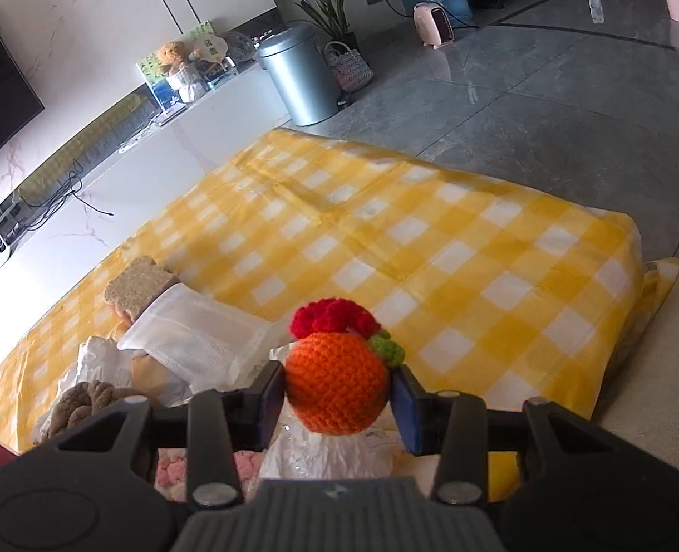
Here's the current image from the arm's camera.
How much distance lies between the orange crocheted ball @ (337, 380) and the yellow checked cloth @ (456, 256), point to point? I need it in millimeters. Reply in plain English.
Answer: They're about 214 mm apart.
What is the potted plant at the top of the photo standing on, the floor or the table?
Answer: The floor
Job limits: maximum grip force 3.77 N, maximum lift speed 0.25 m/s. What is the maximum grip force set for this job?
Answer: 3.77 N
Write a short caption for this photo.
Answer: A black gripper holds a crocheted orange toy over a table with a checked cover.
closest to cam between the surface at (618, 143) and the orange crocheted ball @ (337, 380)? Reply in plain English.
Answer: It's the orange crocheted ball @ (337, 380).
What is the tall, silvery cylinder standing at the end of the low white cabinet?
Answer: A trash can
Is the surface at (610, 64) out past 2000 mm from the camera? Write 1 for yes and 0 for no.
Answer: 0
